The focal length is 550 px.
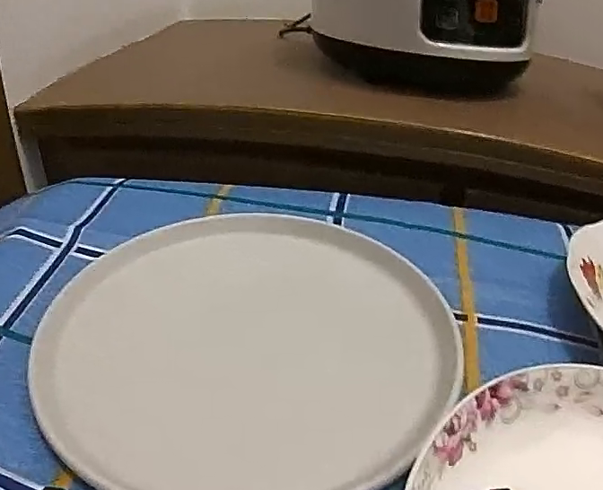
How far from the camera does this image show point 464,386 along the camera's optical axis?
23.8 centimetres

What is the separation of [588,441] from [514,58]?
13.45 inches

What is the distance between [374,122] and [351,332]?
0.610 feet

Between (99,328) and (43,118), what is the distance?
0.864 ft

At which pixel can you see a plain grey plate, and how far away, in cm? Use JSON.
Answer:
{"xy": [240, 368], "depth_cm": 24.2}

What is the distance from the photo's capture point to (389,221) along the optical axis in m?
0.350

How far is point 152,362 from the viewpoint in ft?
0.795

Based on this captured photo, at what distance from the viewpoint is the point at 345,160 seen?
16.31 inches

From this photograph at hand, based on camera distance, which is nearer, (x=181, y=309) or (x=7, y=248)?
(x=181, y=309)

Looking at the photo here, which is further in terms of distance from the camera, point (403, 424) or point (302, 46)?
point (302, 46)

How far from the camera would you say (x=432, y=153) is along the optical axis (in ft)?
1.283

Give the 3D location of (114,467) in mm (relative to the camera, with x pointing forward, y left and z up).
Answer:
(193, 73, -85)

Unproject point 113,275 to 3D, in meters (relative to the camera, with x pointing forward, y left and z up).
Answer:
(0.295, 0.104, -0.015)

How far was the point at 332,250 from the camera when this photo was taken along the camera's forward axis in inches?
12.63

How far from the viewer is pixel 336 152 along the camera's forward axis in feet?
1.355

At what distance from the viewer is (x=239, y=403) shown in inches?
8.85

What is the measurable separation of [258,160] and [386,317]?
19.7 centimetres

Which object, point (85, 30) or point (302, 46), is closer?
point (85, 30)
